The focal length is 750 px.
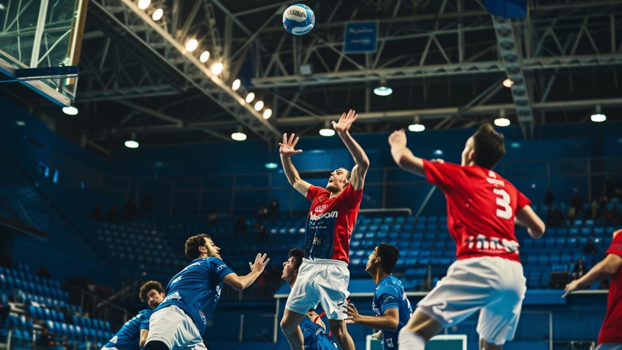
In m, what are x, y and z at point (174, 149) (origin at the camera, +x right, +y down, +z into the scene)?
(-6.61, -1.25, 36.53)

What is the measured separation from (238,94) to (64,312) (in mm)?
9891

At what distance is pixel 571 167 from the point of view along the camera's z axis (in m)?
29.7

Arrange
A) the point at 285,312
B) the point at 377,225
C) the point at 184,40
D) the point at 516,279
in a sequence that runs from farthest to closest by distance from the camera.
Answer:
the point at 377,225
the point at 184,40
the point at 285,312
the point at 516,279

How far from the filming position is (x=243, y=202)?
33812 millimetres

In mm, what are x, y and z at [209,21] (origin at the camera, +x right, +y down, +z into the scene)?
(-3393, -5112, 25141)

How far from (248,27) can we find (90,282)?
10.9 meters

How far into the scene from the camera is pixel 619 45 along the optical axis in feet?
97.5

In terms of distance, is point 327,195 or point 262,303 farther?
point 262,303

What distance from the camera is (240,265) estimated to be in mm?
28781

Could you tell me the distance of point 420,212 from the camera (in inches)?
1209

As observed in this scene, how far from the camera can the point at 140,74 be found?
1208 inches

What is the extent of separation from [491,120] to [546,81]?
8.92 ft

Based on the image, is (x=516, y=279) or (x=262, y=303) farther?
(x=262, y=303)

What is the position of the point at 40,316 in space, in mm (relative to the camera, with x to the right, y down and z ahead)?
(-7632, 3988, 21266)

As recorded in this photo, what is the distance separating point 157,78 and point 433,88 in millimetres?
11440

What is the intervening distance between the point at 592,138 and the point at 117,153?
2187 centimetres

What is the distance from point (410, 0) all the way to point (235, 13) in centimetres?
624

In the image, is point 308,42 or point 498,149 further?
point 308,42

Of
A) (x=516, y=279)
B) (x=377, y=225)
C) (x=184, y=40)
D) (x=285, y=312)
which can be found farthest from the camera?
(x=377, y=225)

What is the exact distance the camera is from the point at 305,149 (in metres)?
34.0

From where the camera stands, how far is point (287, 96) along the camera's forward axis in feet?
108

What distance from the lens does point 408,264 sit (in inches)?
967
